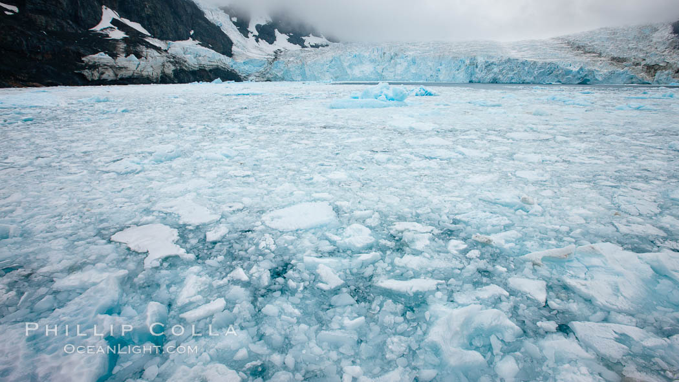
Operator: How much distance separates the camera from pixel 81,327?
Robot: 3.34 meters.
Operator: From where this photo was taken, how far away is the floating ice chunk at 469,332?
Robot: 3.34 meters.
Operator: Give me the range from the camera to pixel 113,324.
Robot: 3.37 meters.
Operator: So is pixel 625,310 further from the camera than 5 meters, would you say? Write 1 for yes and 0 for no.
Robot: 0
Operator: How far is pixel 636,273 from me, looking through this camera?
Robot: 3.91 meters.
